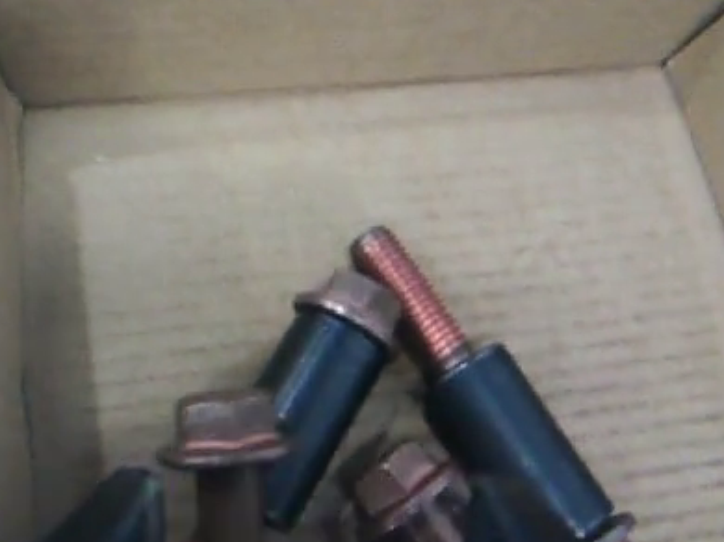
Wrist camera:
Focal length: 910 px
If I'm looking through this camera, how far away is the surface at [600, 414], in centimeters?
18.2 cm.

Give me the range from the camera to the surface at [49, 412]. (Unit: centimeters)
I'd estimate 15.5 cm.

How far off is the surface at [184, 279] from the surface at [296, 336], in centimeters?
Best guess: 2.6 cm.

